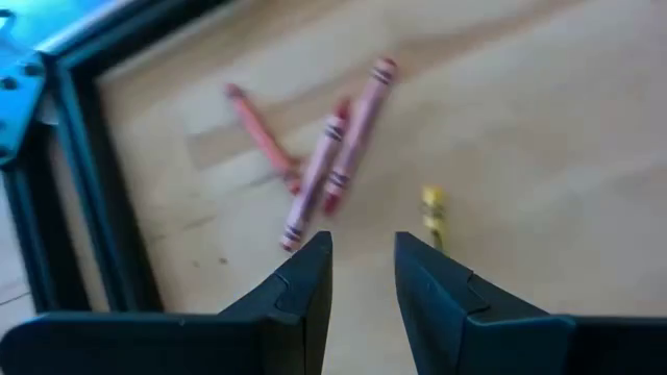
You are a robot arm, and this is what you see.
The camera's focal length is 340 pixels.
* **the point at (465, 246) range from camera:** 17.5 centimetres.
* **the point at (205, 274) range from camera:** 20.8 centimetres.
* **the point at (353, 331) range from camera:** 18.6 centimetres.
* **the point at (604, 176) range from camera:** 16.2 centimetres.
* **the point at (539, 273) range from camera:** 16.7 centimetres.
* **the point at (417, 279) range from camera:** 8.0 centimetres.
